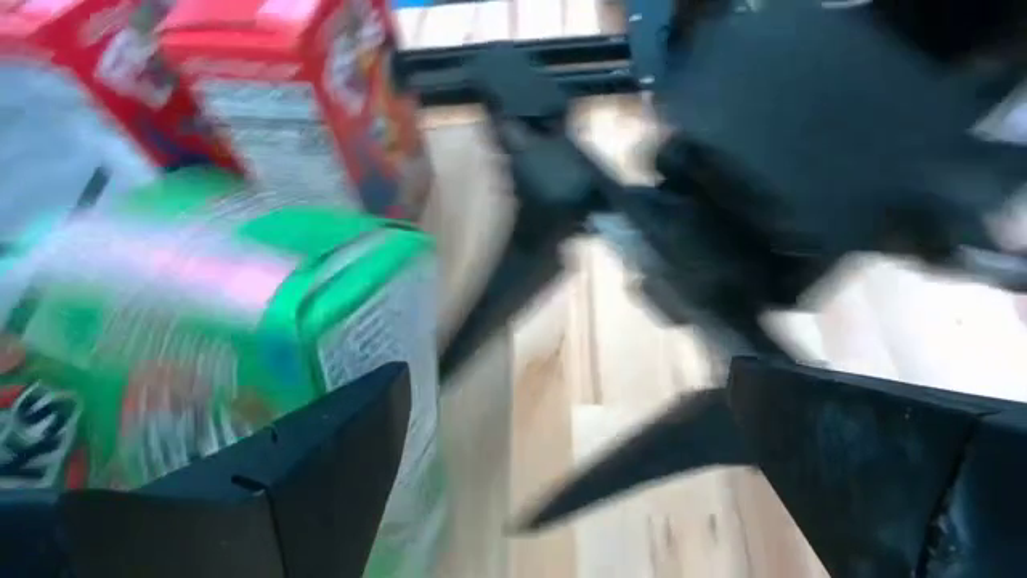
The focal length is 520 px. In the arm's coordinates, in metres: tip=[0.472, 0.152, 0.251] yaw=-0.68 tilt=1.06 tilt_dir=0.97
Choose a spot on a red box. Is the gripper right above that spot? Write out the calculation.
Red box: at (81, 42)
Going straight down, the gripper lands at: (579, 471)
Error right in the picture ≈ -0.147 m
Error up in the picture ≈ 0.114 m
Picture right, in the arm's axes = (cos(yaw), sin(yaw)) = (cos(-0.68), sin(-0.68)) = (0.778, -0.629)
Picture up, in the arm's axes = (-sin(yaw), cos(yaw)) = (0.629, 0.778)
Move = error right × picture right + error up × picture up = -0.147 × (0.778, -0.629) + 0.114 × (0.629, 0.778) = (-0.043, 0.181) m
New position = tip + move = (0.472, 0.152) + (-0.043, 0.181) = (0.429, 0.333) m
Distance to move = √((-0.043)² + 0.181²) = 0.186 m
Lined up (within 0.02 m)? 0.186 ≥ 0.02, so no
